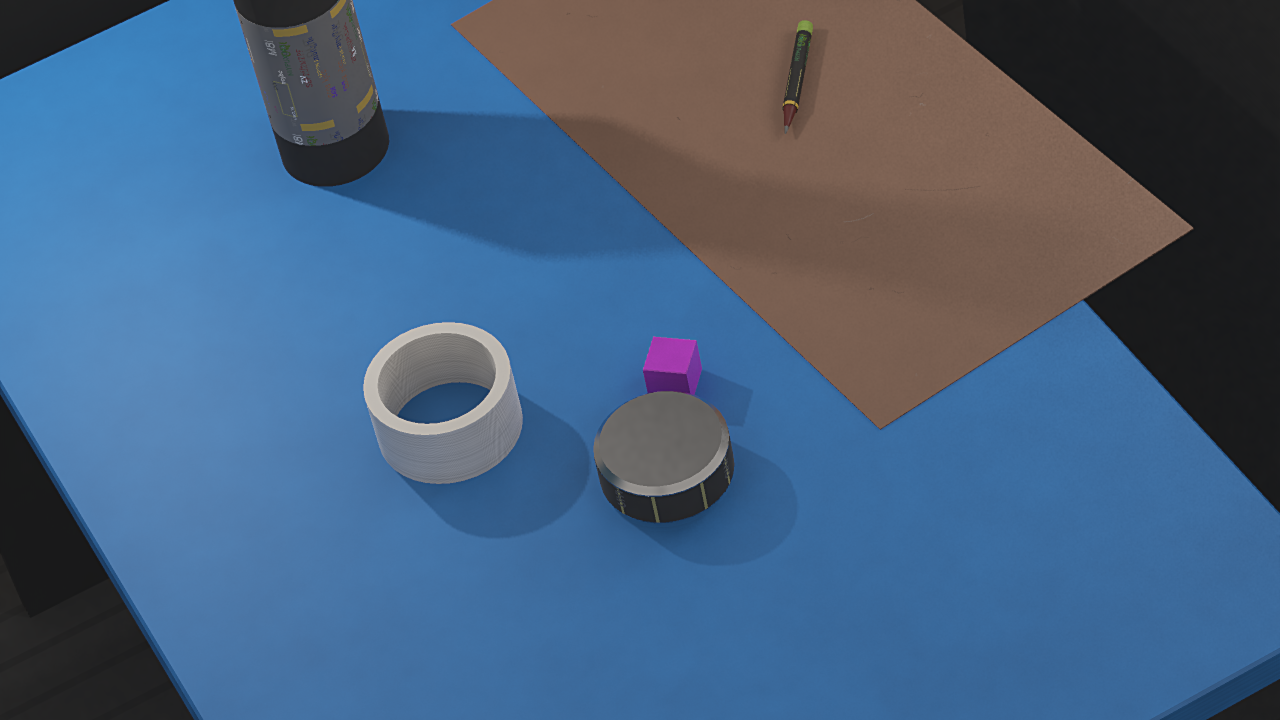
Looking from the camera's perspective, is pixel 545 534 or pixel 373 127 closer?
pixel 545 534

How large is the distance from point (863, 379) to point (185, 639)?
0.46 metres

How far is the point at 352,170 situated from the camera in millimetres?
2534

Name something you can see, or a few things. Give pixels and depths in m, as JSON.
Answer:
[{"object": "can", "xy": [664, 456], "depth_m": 2.291}, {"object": "cube", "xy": [672, 365], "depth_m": 2.348}]

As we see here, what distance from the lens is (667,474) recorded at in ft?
7.48

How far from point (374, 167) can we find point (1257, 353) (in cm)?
76.4

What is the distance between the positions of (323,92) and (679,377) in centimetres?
32.9

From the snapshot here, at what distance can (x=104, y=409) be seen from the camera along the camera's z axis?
2.43 meters

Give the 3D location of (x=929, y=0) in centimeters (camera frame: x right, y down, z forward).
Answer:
(27.6, -34.3, 354.4)

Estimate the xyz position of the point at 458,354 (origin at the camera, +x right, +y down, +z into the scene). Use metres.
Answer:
(-0.116, -0.004, 2.382)

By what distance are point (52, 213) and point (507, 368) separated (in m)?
0.40

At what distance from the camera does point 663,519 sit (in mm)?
2293

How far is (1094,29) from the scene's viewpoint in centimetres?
289.9

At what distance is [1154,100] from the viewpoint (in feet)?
9.37

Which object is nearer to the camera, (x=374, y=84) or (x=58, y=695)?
(x=374, y=84)

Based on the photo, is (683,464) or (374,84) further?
(374,84)

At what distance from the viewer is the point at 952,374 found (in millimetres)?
2347

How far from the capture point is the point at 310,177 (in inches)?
99.89
